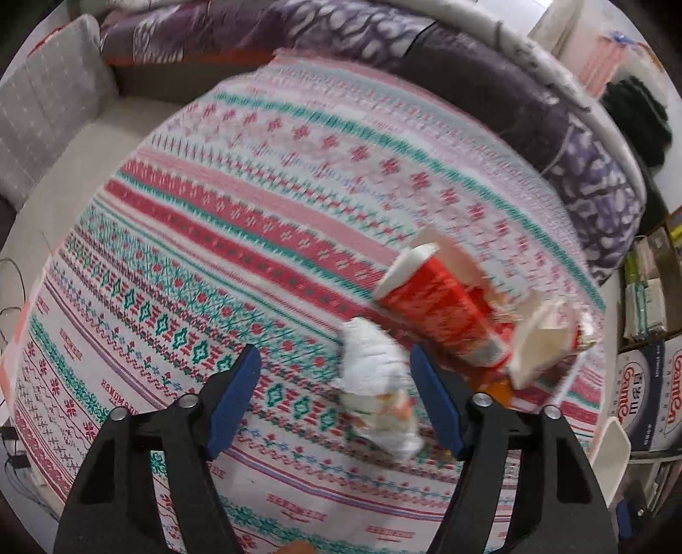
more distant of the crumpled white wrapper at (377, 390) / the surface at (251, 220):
The surface at (251, 220).
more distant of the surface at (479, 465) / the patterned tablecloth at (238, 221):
The patterned tablecloth at (238, 221).
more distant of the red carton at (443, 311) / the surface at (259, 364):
The red carton at (443, 311).
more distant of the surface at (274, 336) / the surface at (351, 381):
The surface at (274, 336).
